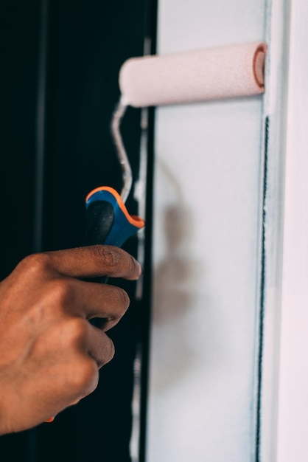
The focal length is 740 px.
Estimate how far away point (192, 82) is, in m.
0.478
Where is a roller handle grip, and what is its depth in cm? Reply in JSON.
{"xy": [99, 222], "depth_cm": 46.3}
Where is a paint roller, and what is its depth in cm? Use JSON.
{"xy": [169, 91], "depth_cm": 49.1}
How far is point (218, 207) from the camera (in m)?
0.496
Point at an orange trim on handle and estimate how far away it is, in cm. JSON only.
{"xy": [121, 206], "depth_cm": 45.9}
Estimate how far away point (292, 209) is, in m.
0.449
